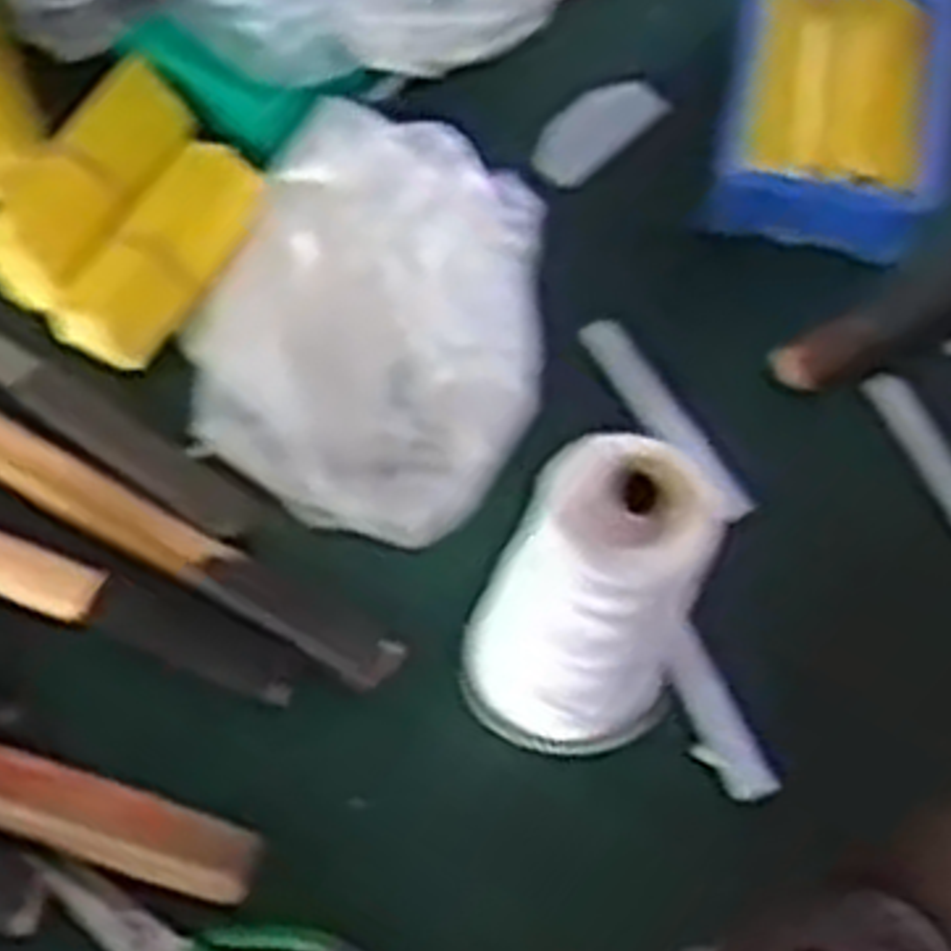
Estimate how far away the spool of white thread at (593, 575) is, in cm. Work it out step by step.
Opposite edges: (645, 437), (536, 752)
Actual size ≈ 12.7 cm
Size in pixels = √((645 − 536)² + (752 − 437)²) = 333 px
Focal length ≈ 2030 px
Distance from the camera = focal length × actual size / size in pixels = 2030 × 12.7 / 333 = 77.4 cm
